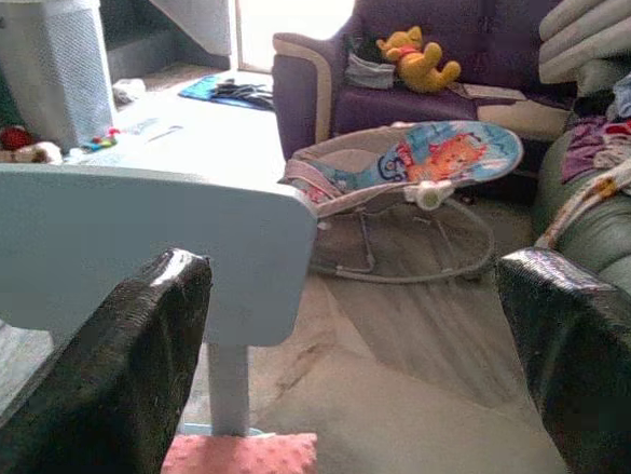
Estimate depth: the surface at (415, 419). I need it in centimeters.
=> 88.7 cm.
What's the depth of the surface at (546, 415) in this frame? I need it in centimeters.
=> 8.3 cm.
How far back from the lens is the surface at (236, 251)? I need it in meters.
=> 0.418 m.
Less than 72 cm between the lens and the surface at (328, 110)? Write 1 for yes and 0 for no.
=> 0
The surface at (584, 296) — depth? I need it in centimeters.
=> 7.2 cm.
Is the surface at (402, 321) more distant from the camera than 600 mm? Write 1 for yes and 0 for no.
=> 1
